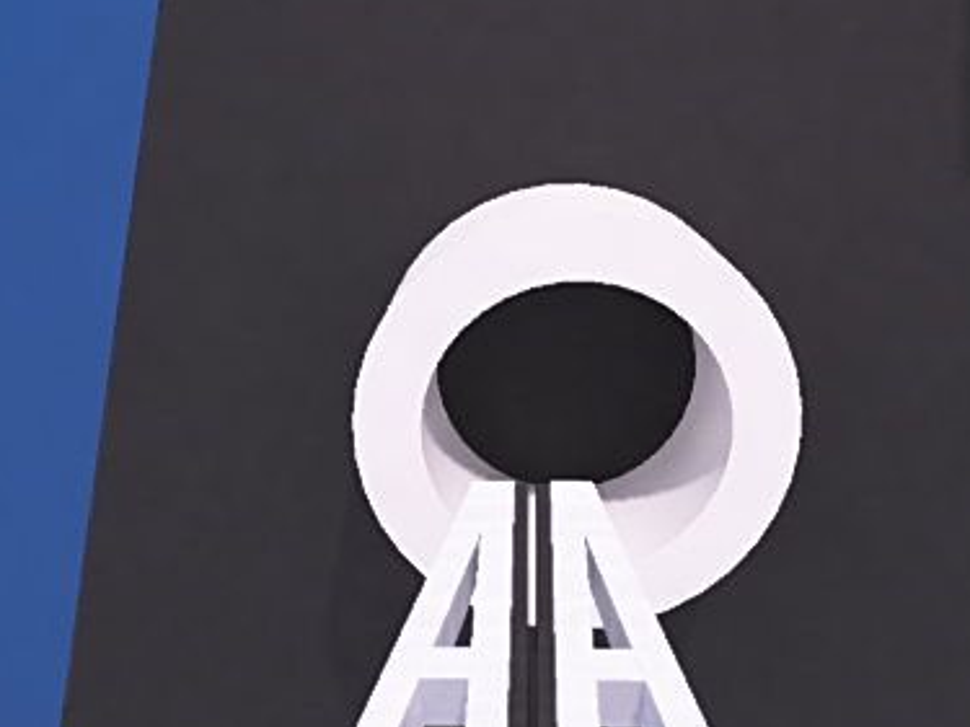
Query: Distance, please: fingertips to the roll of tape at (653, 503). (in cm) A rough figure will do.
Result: From the fingertips, the distance to the roll of tape comes to 15 centimetres.
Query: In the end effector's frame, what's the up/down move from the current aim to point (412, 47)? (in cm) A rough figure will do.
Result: In the tool frame, the up-or-down offset from the tool line to point (412, 47) is 2 centimetres up.
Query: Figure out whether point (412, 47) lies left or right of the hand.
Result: Relative to the end effector, point (412, 47) falls on the left.
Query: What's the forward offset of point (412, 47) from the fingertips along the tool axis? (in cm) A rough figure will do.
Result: Along the tool axis, point (412, 47) sits beyond the tool tip by 16 centimetres.
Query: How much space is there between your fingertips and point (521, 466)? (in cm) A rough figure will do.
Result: The separation between the fingertips and point (521, 466) measures 17 centimetres.
